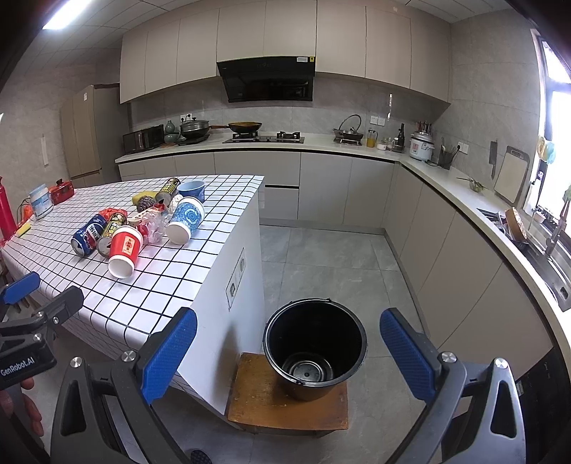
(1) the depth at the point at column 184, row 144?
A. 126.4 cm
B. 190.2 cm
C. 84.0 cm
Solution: B.
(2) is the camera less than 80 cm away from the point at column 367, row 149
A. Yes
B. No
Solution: B.
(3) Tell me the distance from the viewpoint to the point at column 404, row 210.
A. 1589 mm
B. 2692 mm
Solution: A.
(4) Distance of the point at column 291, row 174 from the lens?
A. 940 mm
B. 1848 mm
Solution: B.
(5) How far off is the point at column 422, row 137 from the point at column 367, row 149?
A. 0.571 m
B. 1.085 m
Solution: A.
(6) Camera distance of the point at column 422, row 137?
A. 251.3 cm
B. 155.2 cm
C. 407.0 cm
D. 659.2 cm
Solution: B.
